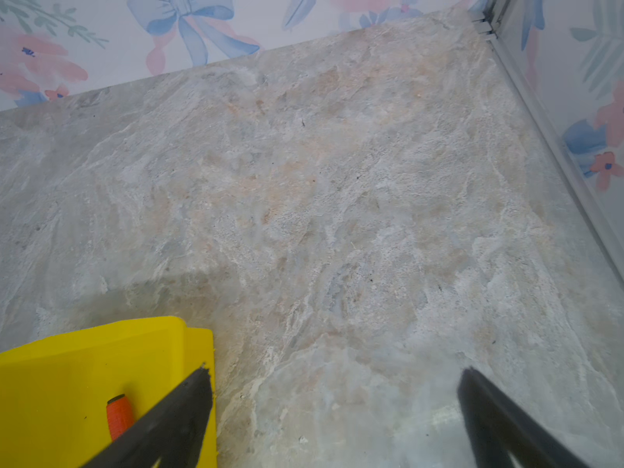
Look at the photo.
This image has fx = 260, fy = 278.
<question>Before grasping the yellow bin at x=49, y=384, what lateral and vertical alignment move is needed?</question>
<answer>Left: 0.291 m / down: 0.161 m</answer>
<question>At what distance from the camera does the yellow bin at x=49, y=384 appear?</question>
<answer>0.265 m</answer>
